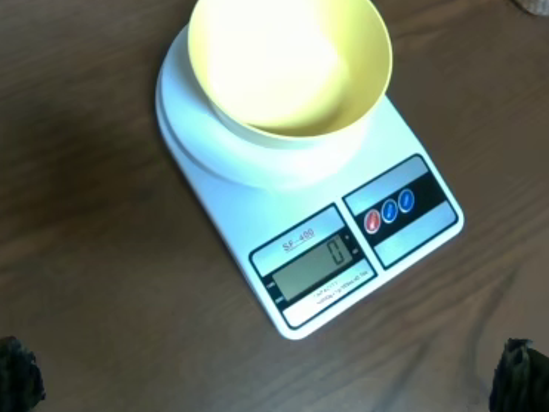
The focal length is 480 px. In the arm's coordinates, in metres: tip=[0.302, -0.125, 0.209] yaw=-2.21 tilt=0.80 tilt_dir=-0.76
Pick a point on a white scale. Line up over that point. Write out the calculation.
White scale: pixel (327, 226)
Going straight down, the gripper lands at: (226, 371)
Error right in the picture ≈ 0.061 m
Error up in the picture ≈ 0.089 m
Picture right, in the arm's axes = (cos(yaw), sin(yaw)) = (cos(-2.21), sin(-2.21)) = (-0.597, -0.803)
Picture up, in the arm's axes = (-sin(yaw), cos(yaw)) = (0.803, -0.597)
Move = error right * picture right + error up * picture up = 0.061 * (-0.597, -0.803) + 0.089 * (0.803, -0.597) = (0.035, -0.102) m
Goal = tip + move = (0.302, -0.125) + (0.035, -0.102) = (0.337, -0.227) m
Length of the move = sqrt(0.035^2 + (-0.102)^2) = 0.108 m
Lined up before moving (within 0.02 m)? 0.108 >= 0.02, so no
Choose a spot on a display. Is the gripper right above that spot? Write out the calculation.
Display: pixel (327, 257)
Going straight down, the gripper lands at: (226, 371)
Error right in the picture ≈ 0.061 m
Error up in the picture ≈ 0.069 m
Picture right, in the arm's axes = (cos(yaw), sin(yaw)) = (cos(-2.21), sin(-2.21)) = (-0.597, -0.803)
Picture up, in the arm's axes = (-sin(yaw), cos(yaw)) = (0.803, -0.597)
Move = error right * picture right + error up * picture up = 0.061 * (-0.597, -0.803) + 0.069 * (0.803, -0.597) = (0.019, -0.090) m
Goal = tip + move = (0.302, -0.125) + (0.019, -0.090) = (0.321, -0.215) m
Length of the move = sqrt(0.019^2 + (-0.090)^2) = 0.092 m
Lined up (within 0.02 m)? 0.092 >= 0.02, so no
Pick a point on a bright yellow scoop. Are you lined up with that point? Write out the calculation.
Bright yellow scoop: pixel (287, 33)
Going straight down, the gripper lands at: (226, 371)
Error right in the picture ≈ 0.031 m
Error up in the picture ≈ 0.213 m
Picture right, in the arm's axes = (cos(yaw), sin(yaw)) = (cos(-2.21), sin(-2.21)) = (-0.597, -0.803)
Picture up, in the arm's axes = (-sin(yaw), cos(yaw)) = (0.803, -0.597)
Move = error right * picture right + error up * picture up = 0.031 * (-0.597, -0.803) + 0.213 * (0.803, -0.597) = (0.153, -0.152) m
Goal = tip + move = (0.302, -0.125) + (0.153, -0.152) = (0.455, -0.277) m
Length of the move = sqrt(0.153^2 + (-0.152)^2) = 0.216 m
Lined up (within 0.02 m)? 0.216 >= 0.02, so no
